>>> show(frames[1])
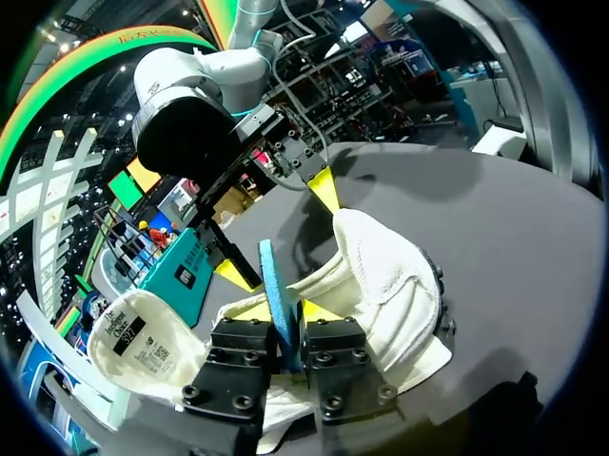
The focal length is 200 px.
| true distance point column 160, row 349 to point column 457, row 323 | 22.0 cm. |
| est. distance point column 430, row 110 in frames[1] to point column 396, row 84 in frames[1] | 133.2 cm. |
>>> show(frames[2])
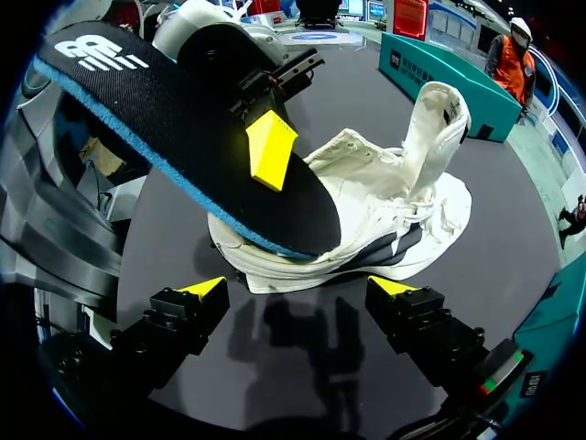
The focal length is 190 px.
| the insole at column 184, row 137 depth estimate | 6.2 cm. |
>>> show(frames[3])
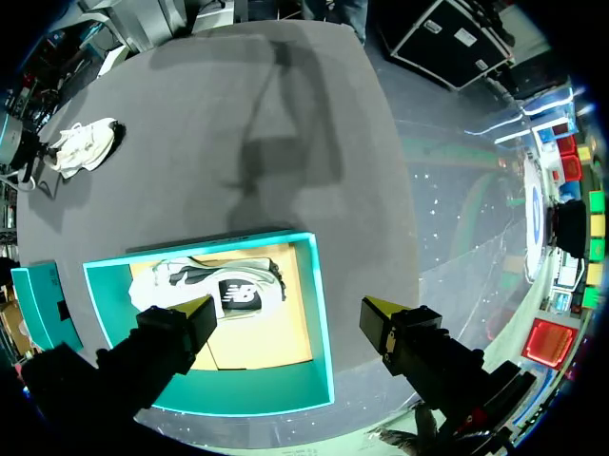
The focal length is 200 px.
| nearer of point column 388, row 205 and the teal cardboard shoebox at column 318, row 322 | The teal cardboard shoebox at column 318, row 322. |
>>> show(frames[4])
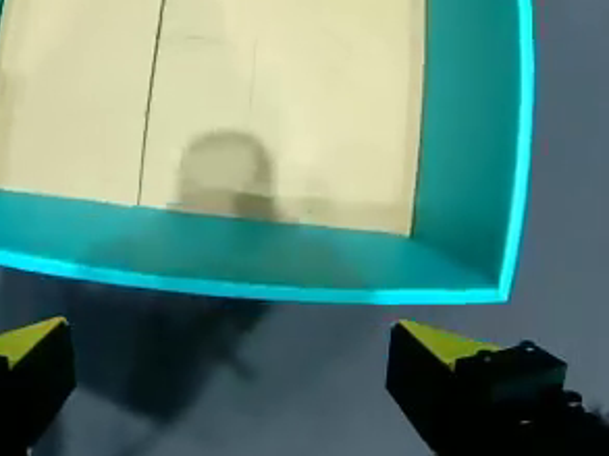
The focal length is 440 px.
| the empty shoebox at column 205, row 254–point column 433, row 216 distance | 17.0 cm. |
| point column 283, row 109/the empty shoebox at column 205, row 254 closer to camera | The empty shoebox at column 205, row 254. |
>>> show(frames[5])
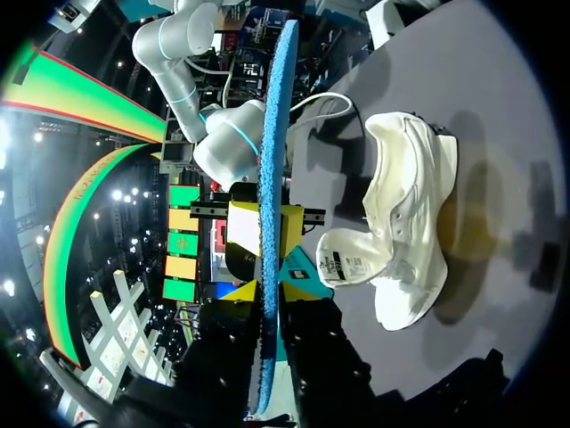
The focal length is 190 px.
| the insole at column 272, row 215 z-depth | 6.5 cm. |
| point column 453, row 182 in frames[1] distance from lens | 20.9 cm. |
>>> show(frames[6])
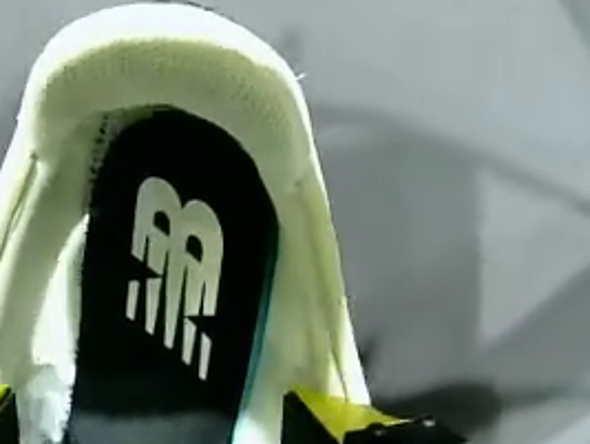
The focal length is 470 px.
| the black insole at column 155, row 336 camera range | 13.6 cm. |
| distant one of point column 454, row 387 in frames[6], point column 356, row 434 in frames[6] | Point column 454, row 387 in frames[6]. |
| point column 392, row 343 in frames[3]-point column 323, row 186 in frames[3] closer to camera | Point column 392, row 343 in frames[3]. |
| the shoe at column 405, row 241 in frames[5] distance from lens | 15.7 cm. |
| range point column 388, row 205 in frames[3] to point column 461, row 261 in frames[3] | 157.7 cm. |
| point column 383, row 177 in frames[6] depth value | 20.2 cm. |
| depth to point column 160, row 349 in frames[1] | 9.8 cm. |
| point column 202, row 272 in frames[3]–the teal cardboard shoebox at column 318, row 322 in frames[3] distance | 18.4 cm. |
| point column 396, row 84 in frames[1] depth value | 302.6 cm. |
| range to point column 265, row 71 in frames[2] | 12.1 cm. |
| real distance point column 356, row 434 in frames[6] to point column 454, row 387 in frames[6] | 16.5 cm. |
